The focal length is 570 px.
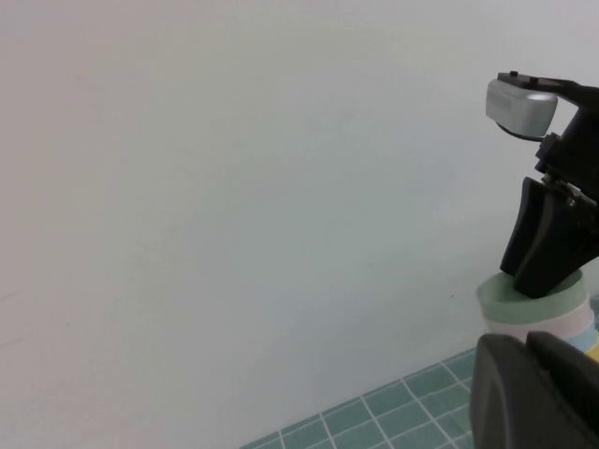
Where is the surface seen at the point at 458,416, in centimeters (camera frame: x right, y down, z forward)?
(15.2, 18.1, 55.7)

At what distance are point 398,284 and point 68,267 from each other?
0.350 m

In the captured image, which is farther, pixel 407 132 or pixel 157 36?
pixel 407 132

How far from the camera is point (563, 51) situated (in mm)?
618

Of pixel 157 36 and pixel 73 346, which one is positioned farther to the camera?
pixel 73 346

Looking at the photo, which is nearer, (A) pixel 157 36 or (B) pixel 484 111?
(A) pixel 157 36

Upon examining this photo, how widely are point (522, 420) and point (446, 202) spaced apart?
572 mm

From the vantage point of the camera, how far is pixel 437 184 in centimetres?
62.6

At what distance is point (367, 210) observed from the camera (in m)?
0.618

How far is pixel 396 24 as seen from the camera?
1.900 feet

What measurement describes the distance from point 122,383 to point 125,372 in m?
0.012

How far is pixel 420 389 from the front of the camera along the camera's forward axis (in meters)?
0.625

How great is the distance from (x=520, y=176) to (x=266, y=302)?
0.317 m

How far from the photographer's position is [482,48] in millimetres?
601

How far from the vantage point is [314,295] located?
62.8 centimetres

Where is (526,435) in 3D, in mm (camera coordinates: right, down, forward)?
(29, 26, 74)

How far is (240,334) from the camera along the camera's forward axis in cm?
62.4

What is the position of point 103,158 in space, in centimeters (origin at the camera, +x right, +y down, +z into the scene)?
(-19.3, -7.0, 55.8)

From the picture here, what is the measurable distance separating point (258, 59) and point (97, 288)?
283 millimetres

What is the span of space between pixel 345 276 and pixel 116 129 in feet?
0.928

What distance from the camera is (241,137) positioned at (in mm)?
577
